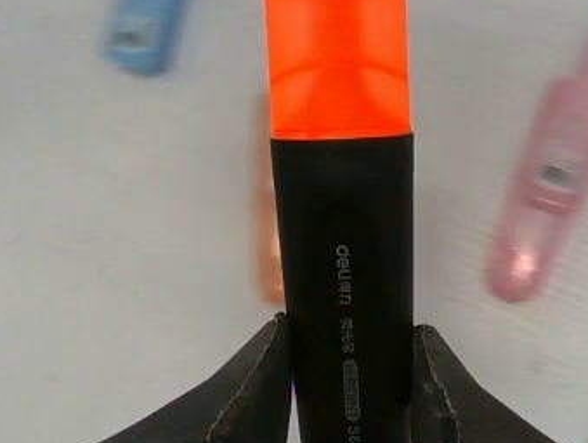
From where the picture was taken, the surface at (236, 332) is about 275 millimeters away.
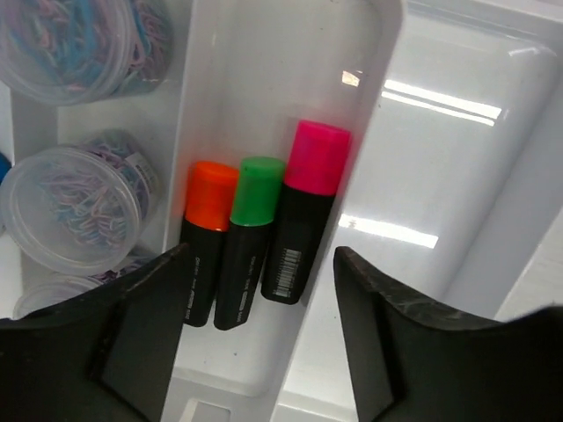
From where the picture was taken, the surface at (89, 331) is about 72 millimeters away.
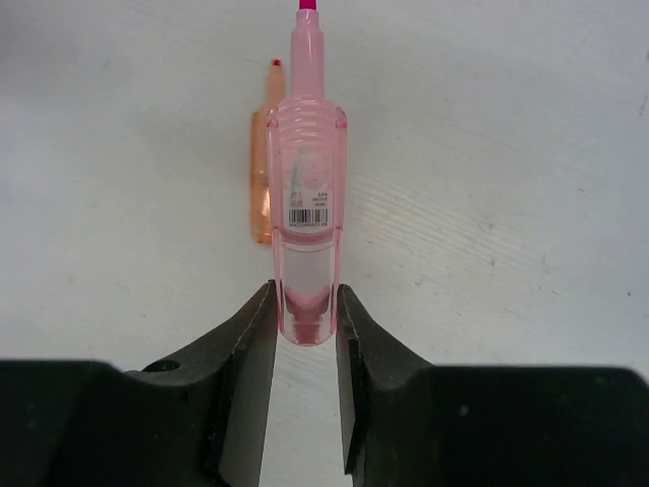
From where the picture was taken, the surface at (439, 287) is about 250 millimeters away.
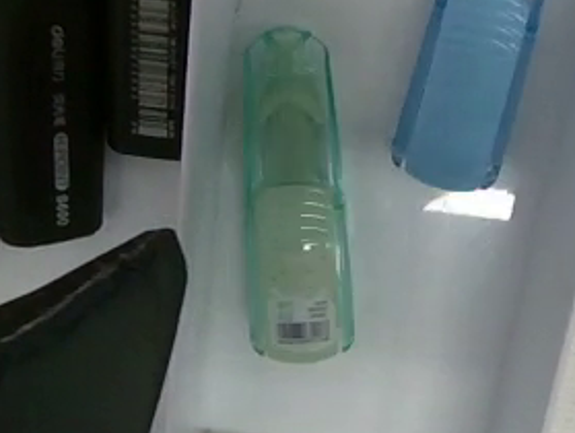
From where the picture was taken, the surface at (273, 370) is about 231 millimeters away.
